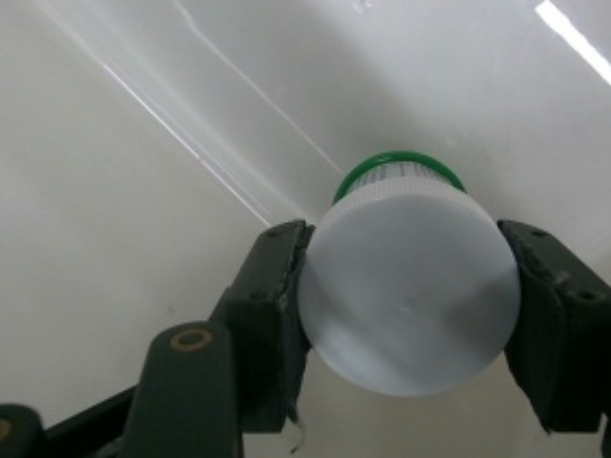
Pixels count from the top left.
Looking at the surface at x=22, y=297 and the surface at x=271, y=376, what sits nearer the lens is the surface at x=271, y=376.
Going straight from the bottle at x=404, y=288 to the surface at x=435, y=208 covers 0.015 meters.
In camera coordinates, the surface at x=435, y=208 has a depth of 0.080 meters.
